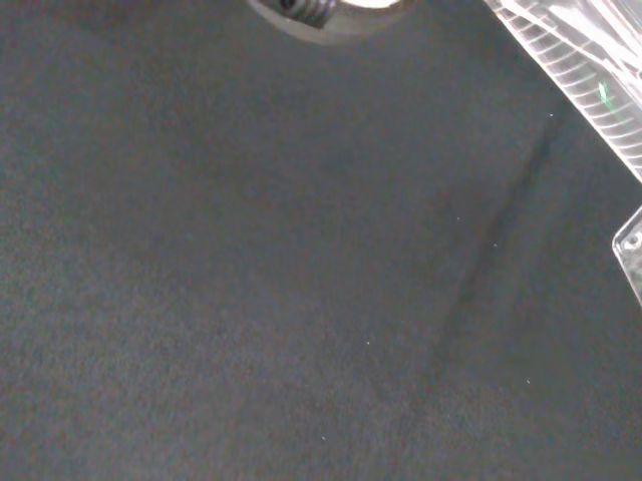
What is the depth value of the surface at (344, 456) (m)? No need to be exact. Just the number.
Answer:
0.26
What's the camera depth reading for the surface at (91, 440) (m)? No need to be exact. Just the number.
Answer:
0.26
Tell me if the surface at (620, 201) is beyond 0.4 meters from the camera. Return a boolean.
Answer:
False
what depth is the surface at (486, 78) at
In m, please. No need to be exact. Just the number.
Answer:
0.27
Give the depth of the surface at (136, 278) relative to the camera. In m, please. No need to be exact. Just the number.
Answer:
0.26
